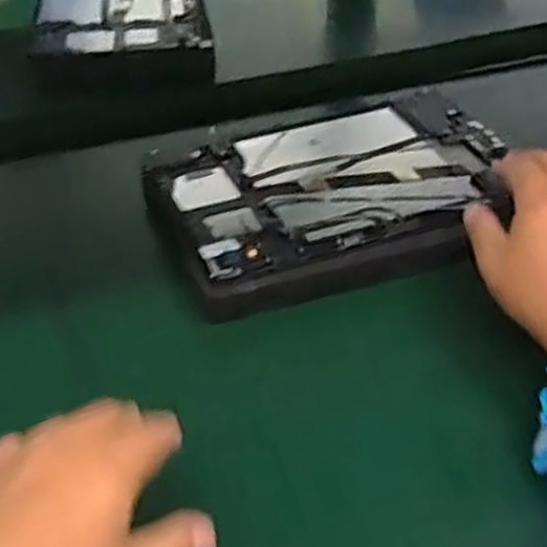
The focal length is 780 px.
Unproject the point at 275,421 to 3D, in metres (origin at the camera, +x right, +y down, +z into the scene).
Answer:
(0.001, 0.077, 0.402)

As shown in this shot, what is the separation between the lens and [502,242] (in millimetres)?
418

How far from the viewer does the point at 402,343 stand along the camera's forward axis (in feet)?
1.401

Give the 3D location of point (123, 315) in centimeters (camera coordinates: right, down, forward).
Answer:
(-9.4, 2.7, 48.3)

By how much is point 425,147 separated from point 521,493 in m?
0.288

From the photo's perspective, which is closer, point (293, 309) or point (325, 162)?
point (293, 309)

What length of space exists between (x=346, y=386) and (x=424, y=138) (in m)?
0.234

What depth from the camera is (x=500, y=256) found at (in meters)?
0.416

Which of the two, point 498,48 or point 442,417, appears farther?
point 498,48

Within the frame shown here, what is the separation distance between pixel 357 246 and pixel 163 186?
141mm

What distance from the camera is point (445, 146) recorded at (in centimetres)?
56.5

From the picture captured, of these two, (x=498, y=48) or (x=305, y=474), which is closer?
(x=305, y=474)

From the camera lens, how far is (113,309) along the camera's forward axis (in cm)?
48.9

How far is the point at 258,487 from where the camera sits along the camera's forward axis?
369 mm

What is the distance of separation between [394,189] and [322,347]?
5.73 inches

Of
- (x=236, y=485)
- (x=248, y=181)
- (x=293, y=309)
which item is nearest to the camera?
(x=236, y=485)

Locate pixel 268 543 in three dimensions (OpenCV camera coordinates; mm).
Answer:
(-2, 123, 345)

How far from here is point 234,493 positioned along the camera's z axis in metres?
0.367

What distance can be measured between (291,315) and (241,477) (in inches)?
4.45

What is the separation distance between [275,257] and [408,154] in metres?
0.148

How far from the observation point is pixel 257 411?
0.408m

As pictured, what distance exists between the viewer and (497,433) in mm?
377

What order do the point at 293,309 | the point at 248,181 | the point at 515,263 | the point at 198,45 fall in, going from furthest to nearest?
the point at 198,45
the point at 248,181
the point at 293,309
the point at 515,263
